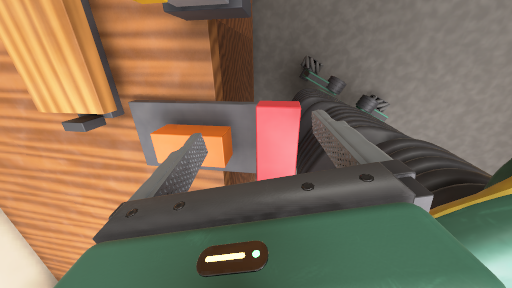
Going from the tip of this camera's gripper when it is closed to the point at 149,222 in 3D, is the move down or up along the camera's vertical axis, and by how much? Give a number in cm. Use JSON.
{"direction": "down", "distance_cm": 4.0}

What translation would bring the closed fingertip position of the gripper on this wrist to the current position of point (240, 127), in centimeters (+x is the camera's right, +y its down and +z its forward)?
(-3.3, -2.3, 19.5)

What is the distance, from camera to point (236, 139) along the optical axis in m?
0.393

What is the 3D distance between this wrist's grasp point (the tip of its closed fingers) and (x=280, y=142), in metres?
0.033

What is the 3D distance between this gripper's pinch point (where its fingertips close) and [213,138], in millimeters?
158

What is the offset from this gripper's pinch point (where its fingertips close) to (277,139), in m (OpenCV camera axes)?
(0.023, 0.006, 0.017)

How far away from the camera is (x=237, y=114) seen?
36.9cm

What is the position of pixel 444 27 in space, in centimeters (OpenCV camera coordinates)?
(98.1, -60.6, 95.3)

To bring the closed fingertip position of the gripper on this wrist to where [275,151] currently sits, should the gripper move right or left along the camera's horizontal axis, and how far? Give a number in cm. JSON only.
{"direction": "right", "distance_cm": 2.1}

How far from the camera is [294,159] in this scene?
21.0cm

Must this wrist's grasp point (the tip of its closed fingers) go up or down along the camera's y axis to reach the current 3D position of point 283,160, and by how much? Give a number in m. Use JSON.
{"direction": "down", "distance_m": 0.030}

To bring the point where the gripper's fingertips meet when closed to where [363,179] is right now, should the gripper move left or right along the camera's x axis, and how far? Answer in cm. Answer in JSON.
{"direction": "right", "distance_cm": 3.7}

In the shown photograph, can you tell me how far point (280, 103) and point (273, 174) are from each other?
84mm

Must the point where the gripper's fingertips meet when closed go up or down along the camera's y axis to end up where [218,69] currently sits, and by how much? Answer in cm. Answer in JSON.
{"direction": "up", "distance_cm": 15.0}

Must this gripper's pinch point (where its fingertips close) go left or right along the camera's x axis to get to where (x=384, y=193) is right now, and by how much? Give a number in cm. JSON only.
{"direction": "right", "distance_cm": 3.9}

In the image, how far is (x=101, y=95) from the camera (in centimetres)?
34.2

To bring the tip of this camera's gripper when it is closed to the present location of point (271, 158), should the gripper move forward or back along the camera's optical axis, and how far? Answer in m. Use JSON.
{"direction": "forward", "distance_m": 0.028}

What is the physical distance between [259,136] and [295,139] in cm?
4.0

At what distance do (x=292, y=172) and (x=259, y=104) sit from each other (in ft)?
0.289

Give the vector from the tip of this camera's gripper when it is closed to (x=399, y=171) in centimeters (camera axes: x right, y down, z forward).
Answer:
(6.0, 2.3, -10.8)
